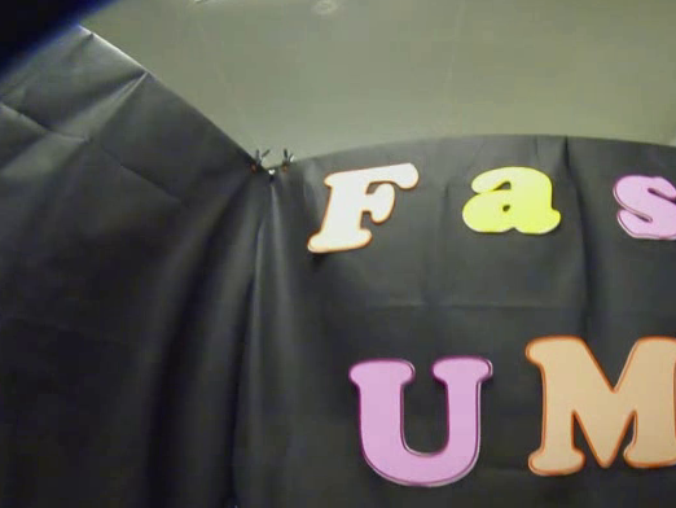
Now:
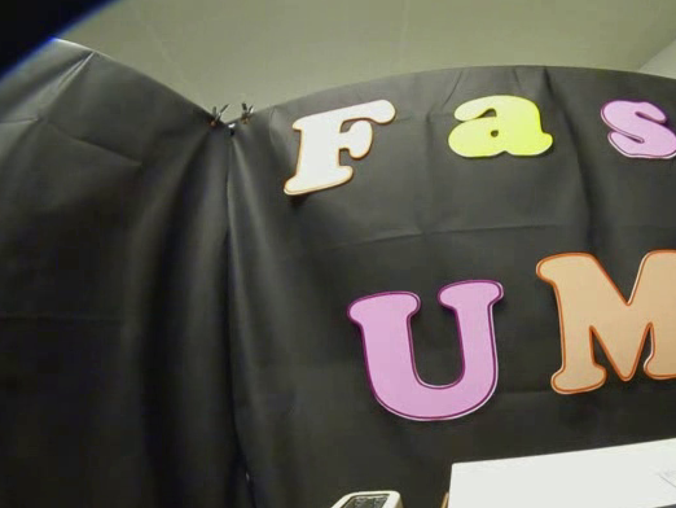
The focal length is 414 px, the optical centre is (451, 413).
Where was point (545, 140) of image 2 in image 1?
[554, 218]
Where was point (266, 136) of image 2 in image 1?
[300, 187]
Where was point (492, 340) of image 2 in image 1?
[478, 415]
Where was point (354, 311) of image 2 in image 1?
[354, 374]
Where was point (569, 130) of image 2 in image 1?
[579, 207]
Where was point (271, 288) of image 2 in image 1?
[283, 341]
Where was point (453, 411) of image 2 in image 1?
[434, 479]
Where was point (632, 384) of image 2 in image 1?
[611, 470]
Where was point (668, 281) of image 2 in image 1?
[657, 369]
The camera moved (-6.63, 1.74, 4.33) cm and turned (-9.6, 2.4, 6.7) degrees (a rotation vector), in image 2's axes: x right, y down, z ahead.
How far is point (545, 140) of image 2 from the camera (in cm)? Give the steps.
Match in image 1: (554, 218)
Lens distortion: too large to triangulate
Depth by eye ≈ 72.1 cm
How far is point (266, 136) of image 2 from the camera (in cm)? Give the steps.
Match in image 1: (300, 187)
Lens distortion: too large to triangulate
Depth by eye ≈ 73.6 cm
